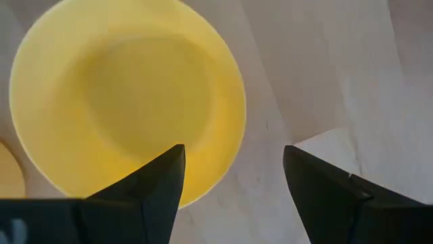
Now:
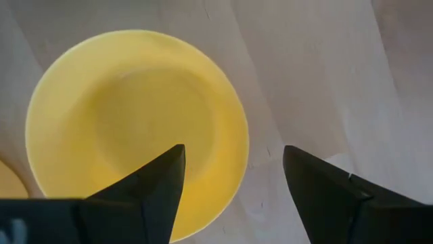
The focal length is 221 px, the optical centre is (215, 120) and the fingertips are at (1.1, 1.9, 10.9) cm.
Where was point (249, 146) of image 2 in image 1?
[246, 120]
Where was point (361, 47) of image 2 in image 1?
[366, 14]
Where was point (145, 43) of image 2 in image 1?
[137, 4]
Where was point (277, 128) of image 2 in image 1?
[276, 102]
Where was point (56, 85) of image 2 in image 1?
[41, 49]
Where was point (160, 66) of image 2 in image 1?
[154, 33]
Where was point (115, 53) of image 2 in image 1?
[104, 16]
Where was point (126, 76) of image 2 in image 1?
[118, 45]
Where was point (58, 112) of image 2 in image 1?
[45, 80]
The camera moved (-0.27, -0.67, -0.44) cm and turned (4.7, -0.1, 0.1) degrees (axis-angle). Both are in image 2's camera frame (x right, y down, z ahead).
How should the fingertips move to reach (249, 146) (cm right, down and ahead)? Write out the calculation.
Match in image 1: (246, 120)
Lens distortion: small
With the camera's turn undone = (246, 120) rotated by (-4.7, 0.1, -0.1) degrees = (247, 138)
Parallax in y = 138 - 146 = -8 px, too small to triangulate
Estimated depth: about 16.0 cm
Right of the camera = (x - centre x) * depth / focal length = (249 - 215) * 16.0 / 221 = 2.5 cm
Down from the camera = (y - centre y) * depth / focal length = (146 - 120) * 16.0 / 221 = 1.9 cm
Offset = (right, down, depth) - fingertips = (2.5, 1.9, 16.0) - (1.1, 1.9, 10.9) = (1.4, 0.0, 5.1) cm
Between the fingers? no
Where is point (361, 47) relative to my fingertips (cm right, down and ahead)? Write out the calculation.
Match in image 1: (366, 14)
Lens distortion: small
With the camera's turn undone = (366, 14) rotated by (-4.7, 0.1, -0.1) degrees = (361, 35)
Parallax in y = 35 - 47 = -12 px
Pixels from centre = 35 - 120 = -85 px
Depth = (focal length * move down - pixels from centre * move ahead) / parallax = (221 * (-0.67) - (-85) * (-0.44)) / (-12) = (-148.07 - 37.4) / (-12) = -185.47 / (-12) = 15.5 cm
Right of the camera: about 10.4 cm
Down from the camera: about -5.2 cm
Offset = (right, down, depth) - fingertips = (10.4, -5.2, 15.5) - (1.1, 1.9, 10.9) = (9.3, -7.1, 4.6) cm
Between the fingers? no
